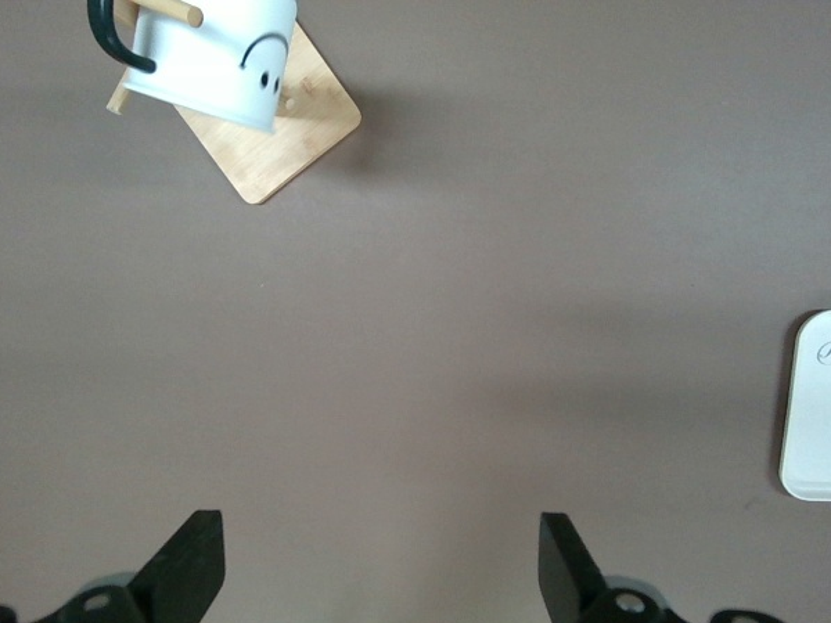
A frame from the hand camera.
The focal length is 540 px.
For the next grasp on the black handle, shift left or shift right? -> left
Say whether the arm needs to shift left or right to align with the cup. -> left
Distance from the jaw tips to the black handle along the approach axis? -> 11.9 centimetres
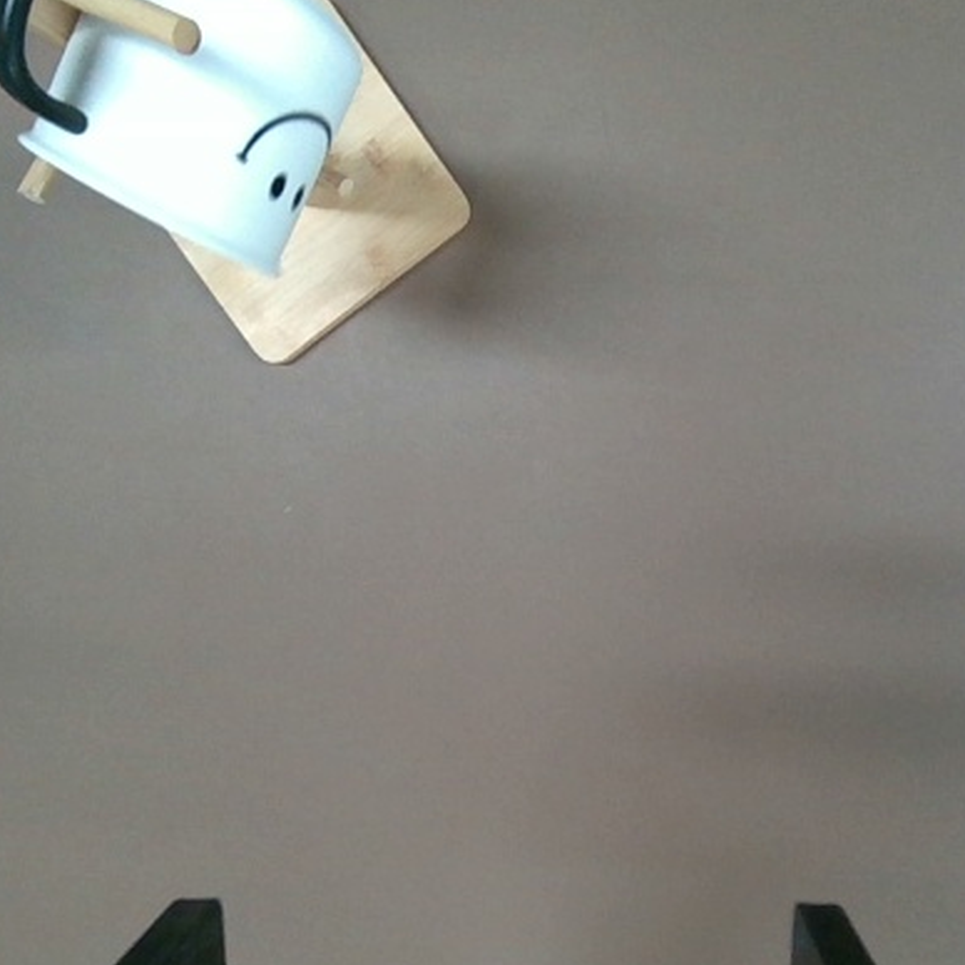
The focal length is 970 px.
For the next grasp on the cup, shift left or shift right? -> left
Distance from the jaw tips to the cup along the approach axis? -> 15.4 centimetres
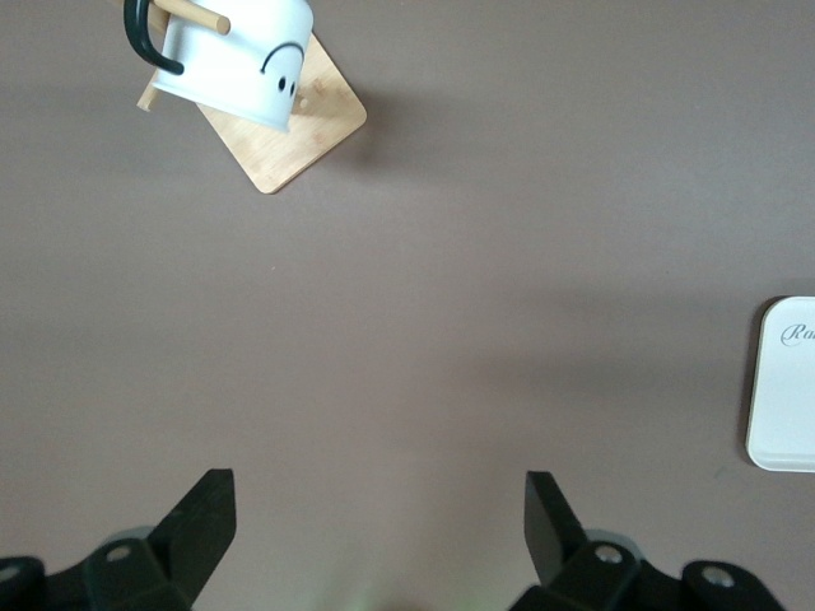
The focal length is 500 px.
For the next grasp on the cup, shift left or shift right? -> left
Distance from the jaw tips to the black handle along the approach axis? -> 13.3 centimetres
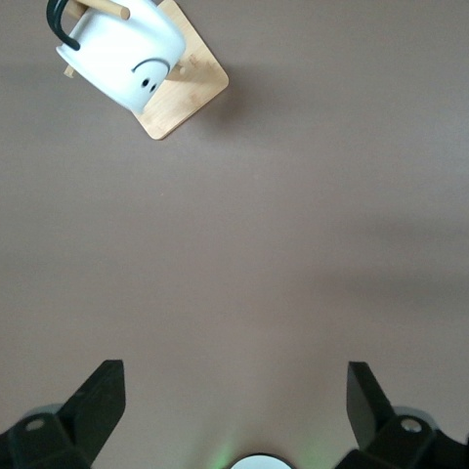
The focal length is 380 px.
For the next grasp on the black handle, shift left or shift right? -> left
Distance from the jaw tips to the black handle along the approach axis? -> 16.6 centimetres
